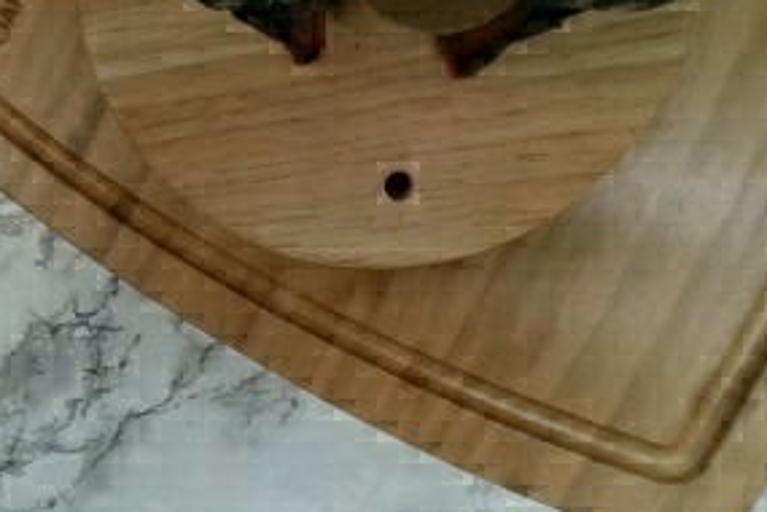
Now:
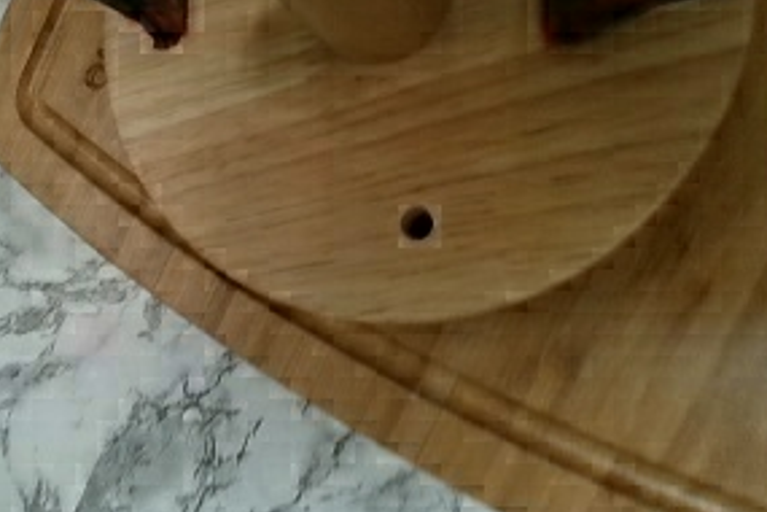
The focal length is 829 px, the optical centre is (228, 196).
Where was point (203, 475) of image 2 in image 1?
[90, 381]
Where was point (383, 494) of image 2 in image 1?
[238, 391]
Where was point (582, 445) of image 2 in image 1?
[390, 348]
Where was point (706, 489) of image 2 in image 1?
[477, 379]
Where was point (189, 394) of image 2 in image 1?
[79, 314]
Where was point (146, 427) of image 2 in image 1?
[41, 342]
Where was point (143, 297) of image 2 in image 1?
[39, 231]
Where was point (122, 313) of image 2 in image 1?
[19, 245]
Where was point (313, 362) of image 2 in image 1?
[185, 285]
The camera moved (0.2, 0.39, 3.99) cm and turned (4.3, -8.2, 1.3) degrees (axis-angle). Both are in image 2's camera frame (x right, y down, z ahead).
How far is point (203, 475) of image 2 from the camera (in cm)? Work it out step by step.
Match in image 1: (90, 381)
Lens distortion: small
Without the rotation = (90, 381) rotated by (-4.3, 8.2, -1.3) degrees = (213, 447)
Shift in y = 447 - 475 = -28 px
Pixels from centre = 447 - 196 = 251 px
Depth = (focal length × move down - pixels from centre × move ahead) / shift = (829 × 0.39 - 251 × 3.99) / (-28) = (323.31 - 1001.49) / (-28) = -678.18 / (-28) = 24.2 cm
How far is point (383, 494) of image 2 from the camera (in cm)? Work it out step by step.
Match in image 1: (238, 391)
Lens distortion: small
Without the rotation = (238, 391) rotated by (-4.3, 8.2, -1.3) degrees = (365, 459)
Shift in y = 459 - 494 = -35 px
Pixels from centre = 459 - 196 = 263 px
Depth = (focal length × move down - pixels from centre × move ahead) / shift = (829 × 0.39 - 263 × 3.99) / (-35) = (323.31 - 1049.37) / (-35) = -726.06 / (-35) = 20.7 cm
